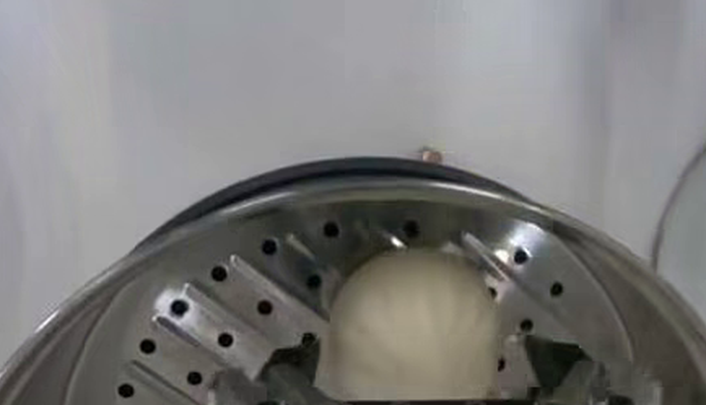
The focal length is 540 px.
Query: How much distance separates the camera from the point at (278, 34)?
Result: around 36.7 centimetres
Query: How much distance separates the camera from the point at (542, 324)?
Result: around 26.0 centimetres
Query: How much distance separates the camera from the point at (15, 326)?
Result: around 38.5 centimetres
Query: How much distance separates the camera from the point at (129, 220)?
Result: around 37.9 centimetres
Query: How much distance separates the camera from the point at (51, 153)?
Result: around 37.0 centimetres
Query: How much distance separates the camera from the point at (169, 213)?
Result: around 38.0 centimetres
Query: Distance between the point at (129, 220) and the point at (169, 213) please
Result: around 2.7 centimetres
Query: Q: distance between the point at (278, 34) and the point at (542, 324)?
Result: around 24.8 centimetres
